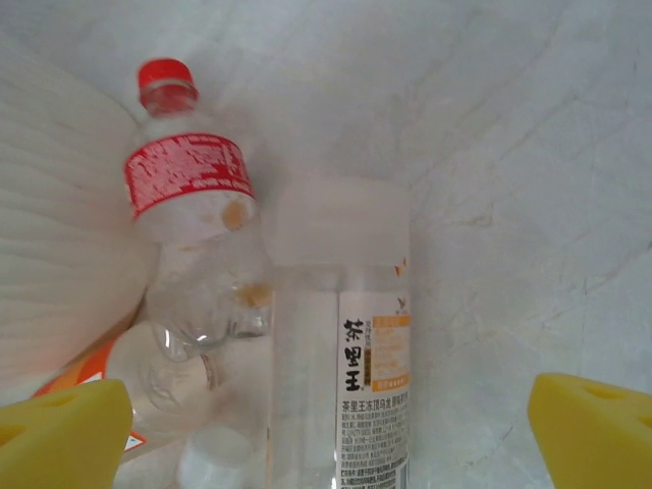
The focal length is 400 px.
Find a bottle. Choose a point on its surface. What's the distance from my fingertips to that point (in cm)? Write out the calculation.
Where the fingertips would meet: pixel (327, 396), depth ~ 9.3 cm
Bottle: pixel (340, 328), depth ~ 14.3 cm
Ahead = object depth - fingertip depth = 14.3 - 9.3 = 5.0 cm
Right of the fingertips ~ 0.5 cm
Down from the fingertips ~ -0.6 cm
Distance = sqrt(ahead**2 + right**2 + down**2) = sqrt(5.0**2 + 0.5**2 + (-0.6)**2) = 5.1 cm
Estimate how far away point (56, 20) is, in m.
0.329
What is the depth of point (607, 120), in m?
0.165
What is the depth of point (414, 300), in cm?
18.8
